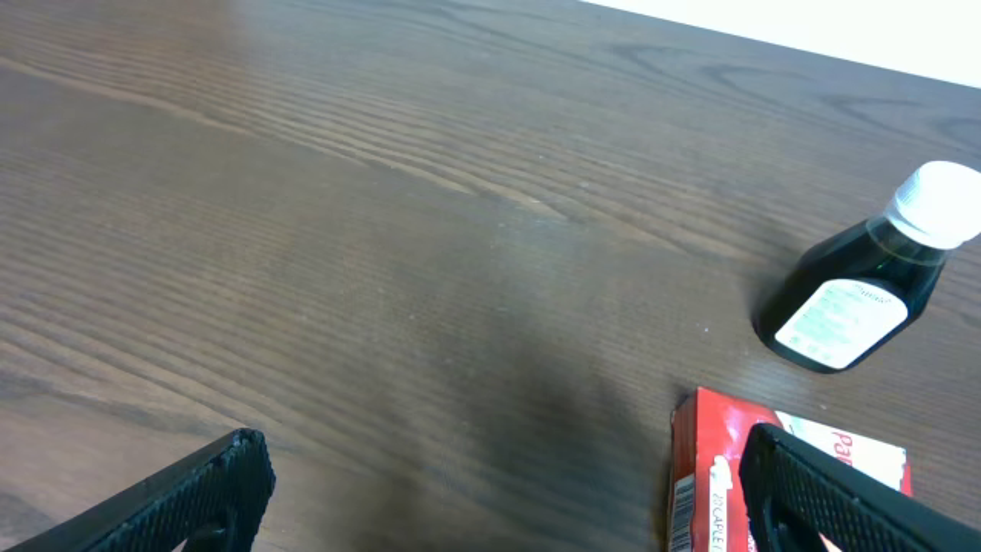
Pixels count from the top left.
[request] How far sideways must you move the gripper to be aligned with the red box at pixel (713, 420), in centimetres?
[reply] right 9.2
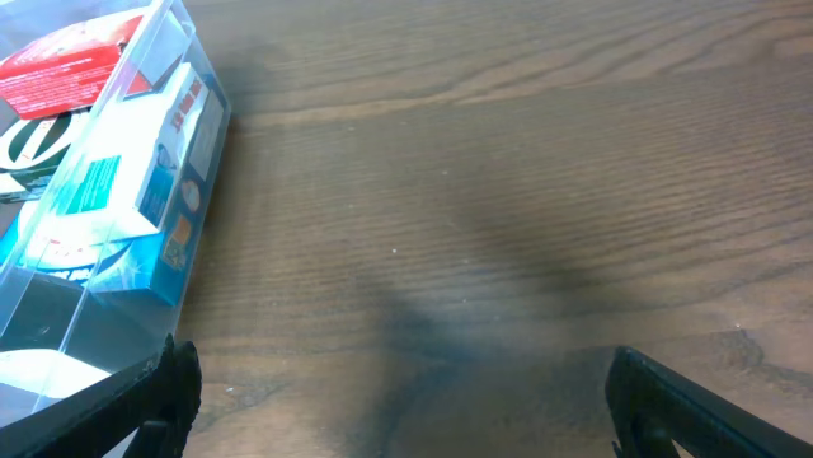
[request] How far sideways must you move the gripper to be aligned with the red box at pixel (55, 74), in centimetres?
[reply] left 19.5
